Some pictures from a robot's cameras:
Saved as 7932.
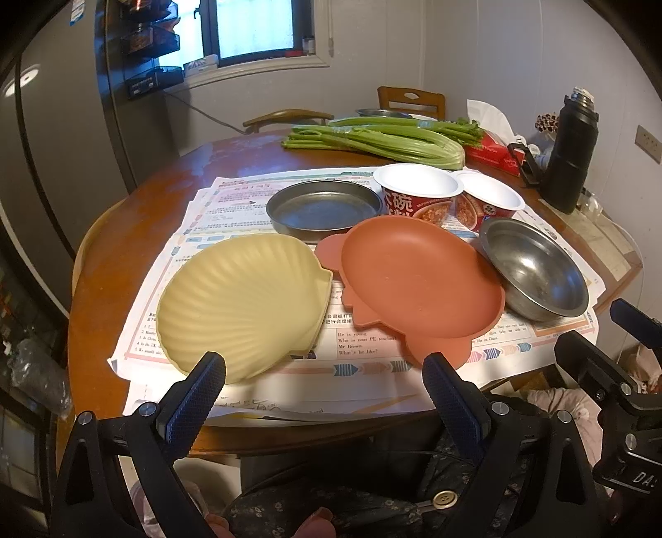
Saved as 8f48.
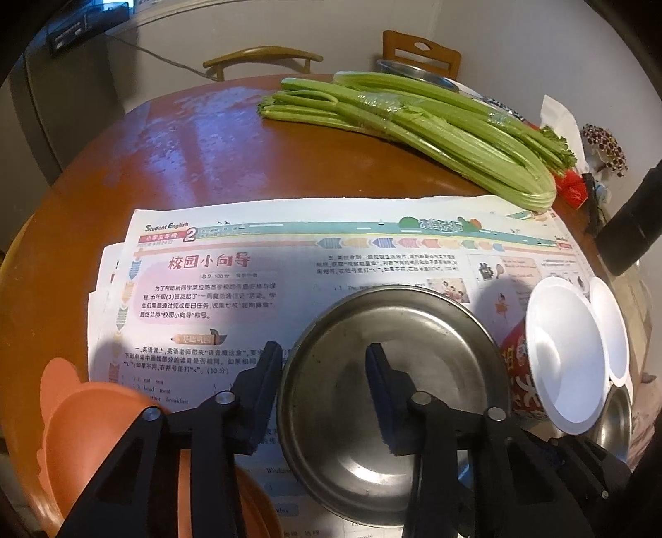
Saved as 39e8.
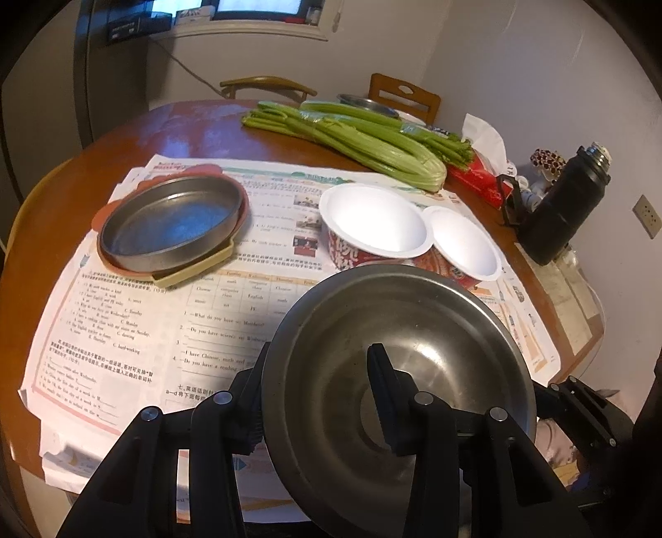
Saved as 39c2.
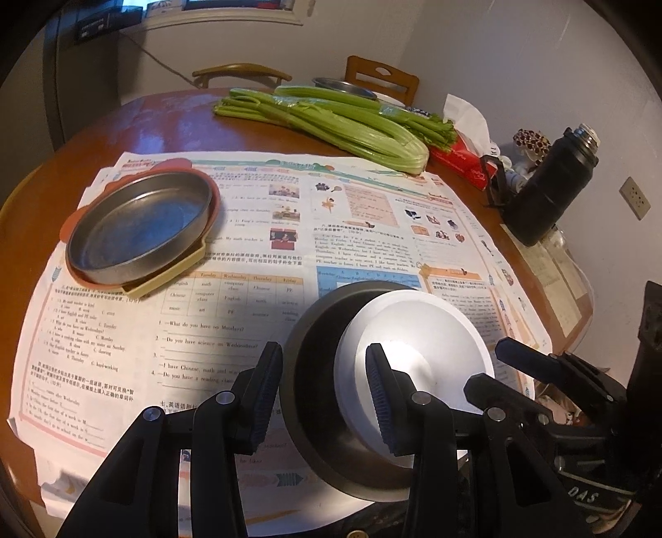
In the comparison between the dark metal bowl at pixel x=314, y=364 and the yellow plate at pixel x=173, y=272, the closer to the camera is the dark metal bowl.
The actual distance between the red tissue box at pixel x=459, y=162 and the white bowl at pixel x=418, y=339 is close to 18.6 inches.
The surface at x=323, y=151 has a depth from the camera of 14.3 inches.
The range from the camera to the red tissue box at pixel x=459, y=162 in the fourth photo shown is 17.7 inches.
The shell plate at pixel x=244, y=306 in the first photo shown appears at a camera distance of 8.2 inches.
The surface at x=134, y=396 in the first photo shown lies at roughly 5.7 inches from the camera.
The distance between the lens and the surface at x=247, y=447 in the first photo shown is 5.2 inches.
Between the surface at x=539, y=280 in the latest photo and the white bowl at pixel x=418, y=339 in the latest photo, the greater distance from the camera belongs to the surface at x=539, y=280 in the latest photo.
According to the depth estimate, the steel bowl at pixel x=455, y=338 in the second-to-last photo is 5.6 inches from the camera.
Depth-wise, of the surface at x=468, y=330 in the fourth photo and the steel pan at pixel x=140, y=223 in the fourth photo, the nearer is the surface at x=468, y=330 in the fourth photo.
